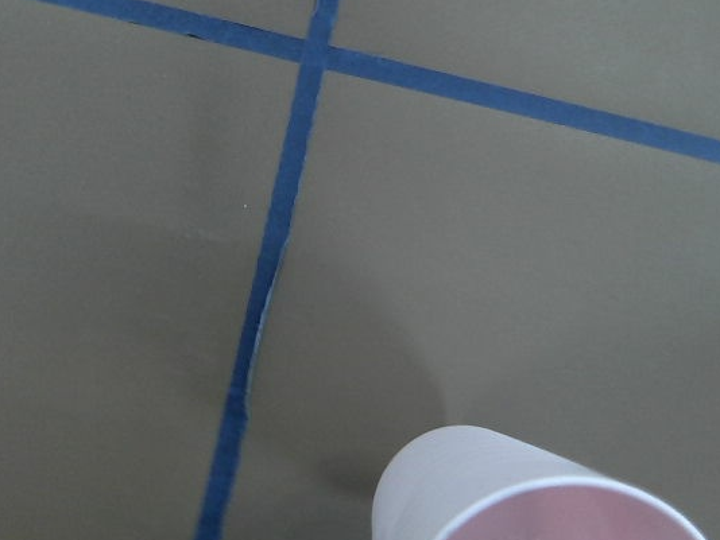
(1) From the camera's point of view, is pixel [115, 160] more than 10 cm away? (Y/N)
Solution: Y
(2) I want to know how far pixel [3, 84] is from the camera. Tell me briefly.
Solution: The range from the camera to pixel [3, 84] is 23.3 cm.
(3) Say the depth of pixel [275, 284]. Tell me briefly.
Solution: Seen from the camera, pixel [275, 284] lies at a depth of 24.4 cm.
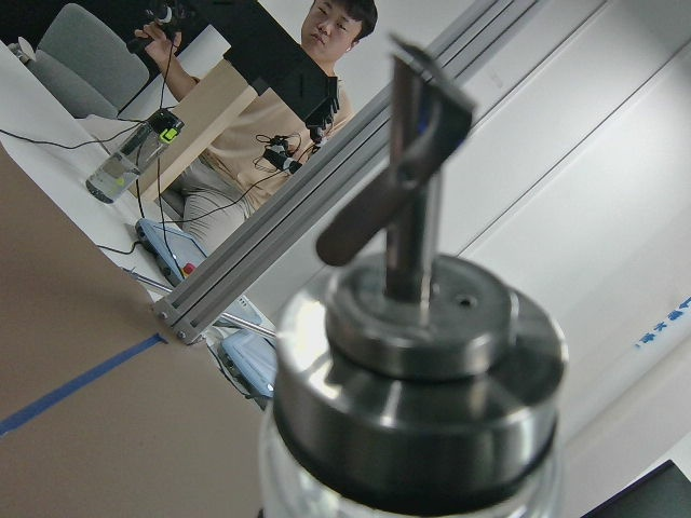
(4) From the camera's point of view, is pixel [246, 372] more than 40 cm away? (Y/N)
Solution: Y
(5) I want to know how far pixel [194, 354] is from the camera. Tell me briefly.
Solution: The range from the camera to pixel [194, 354] is 61.0 cm.
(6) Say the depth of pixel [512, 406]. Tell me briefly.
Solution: Seen from the camera, pixel [512, 406] lies at a depth of 14.7 cm.
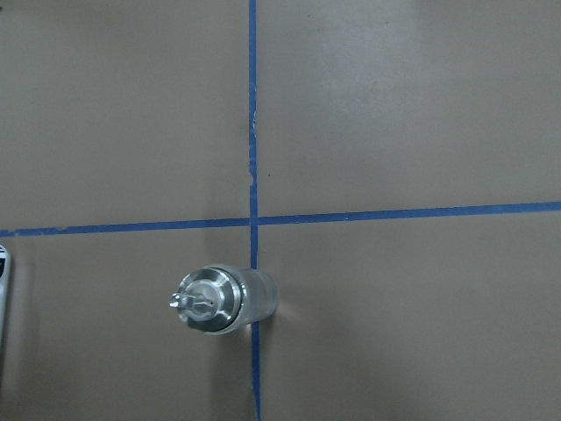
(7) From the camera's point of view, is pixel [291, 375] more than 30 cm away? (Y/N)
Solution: Y
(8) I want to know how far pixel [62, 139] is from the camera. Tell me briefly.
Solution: The range from the camera to pixel [62, 139] is 56.2 cm.
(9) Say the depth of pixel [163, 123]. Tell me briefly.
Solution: Seen from the camera, pixel [163, 123] lies at a depth of 54.1 cm.
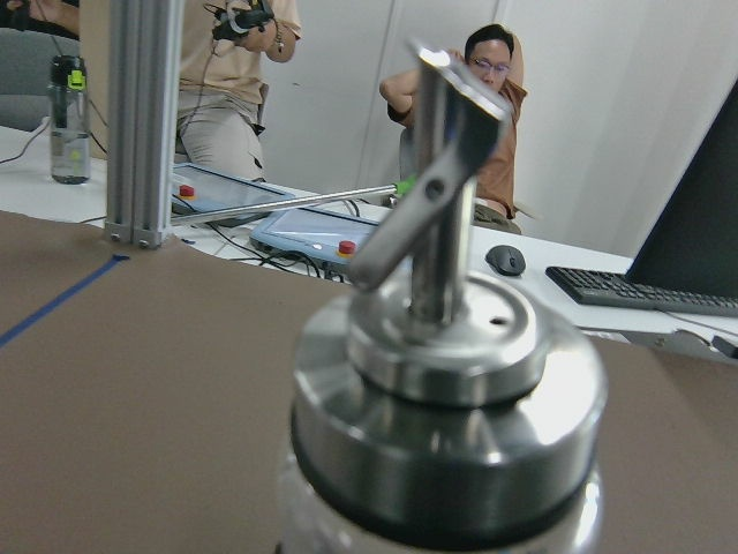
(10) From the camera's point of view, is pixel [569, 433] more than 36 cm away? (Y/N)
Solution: N
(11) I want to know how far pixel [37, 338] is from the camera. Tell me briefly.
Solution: The range from the camera to pixel [37, 338] is 42.8 cm.
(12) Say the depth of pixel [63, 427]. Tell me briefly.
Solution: Seen from the camera, pixel [63, 427] lies at a depth of 35.0 cm.
